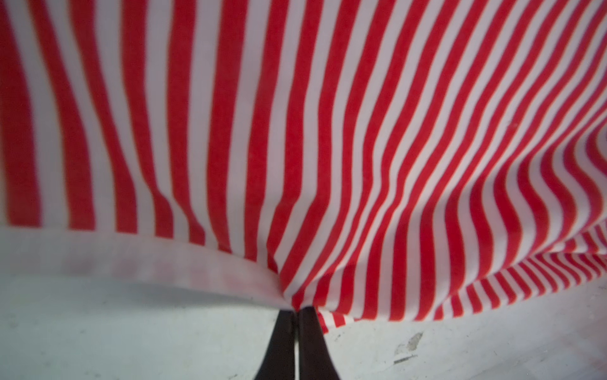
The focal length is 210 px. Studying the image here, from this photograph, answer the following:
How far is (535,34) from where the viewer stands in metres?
0.072

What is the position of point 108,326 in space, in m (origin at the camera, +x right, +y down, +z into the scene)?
(-0.074, 0.050, 0.083)

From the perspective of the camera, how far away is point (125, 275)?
0.243 ft

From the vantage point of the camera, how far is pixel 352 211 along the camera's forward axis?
89mm

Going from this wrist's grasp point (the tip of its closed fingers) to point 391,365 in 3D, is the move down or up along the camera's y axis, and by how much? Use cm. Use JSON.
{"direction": "down", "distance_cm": 6.2}

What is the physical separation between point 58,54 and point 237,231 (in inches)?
2.54

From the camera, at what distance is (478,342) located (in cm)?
15.8

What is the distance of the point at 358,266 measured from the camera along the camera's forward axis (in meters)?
0.105

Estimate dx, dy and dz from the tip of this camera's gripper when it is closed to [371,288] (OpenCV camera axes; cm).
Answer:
(3.7, -0.4, 1.3)

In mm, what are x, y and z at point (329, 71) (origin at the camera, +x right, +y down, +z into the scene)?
(9, -33, 65)

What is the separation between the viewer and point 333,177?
8.1 centimetres

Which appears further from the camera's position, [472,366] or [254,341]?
[472,366]

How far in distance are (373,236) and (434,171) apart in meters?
0.038

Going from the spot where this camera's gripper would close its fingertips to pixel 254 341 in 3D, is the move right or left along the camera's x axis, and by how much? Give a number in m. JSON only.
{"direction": "left", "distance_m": 0.021}

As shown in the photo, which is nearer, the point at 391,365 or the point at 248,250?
the point at 248,250

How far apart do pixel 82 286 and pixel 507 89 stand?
0.167 m

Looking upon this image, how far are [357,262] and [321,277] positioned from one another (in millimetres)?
20

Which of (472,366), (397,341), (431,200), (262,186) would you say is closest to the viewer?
(262,186)

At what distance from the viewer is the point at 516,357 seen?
0.615 feet

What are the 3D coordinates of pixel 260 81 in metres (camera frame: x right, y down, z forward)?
(-0.011, -0.029, 0.063)

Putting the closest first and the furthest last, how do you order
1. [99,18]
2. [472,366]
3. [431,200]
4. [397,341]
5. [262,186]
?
[99,18], [262,186], [431,200], [397,341], [472,366]

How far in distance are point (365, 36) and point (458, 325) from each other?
6.76 inches

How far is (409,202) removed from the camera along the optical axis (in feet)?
0.319

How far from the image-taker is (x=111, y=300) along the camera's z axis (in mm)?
78

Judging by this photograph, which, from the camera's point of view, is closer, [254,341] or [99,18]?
[99,18]

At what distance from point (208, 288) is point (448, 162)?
108 mm

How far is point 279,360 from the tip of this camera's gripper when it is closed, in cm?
3.3
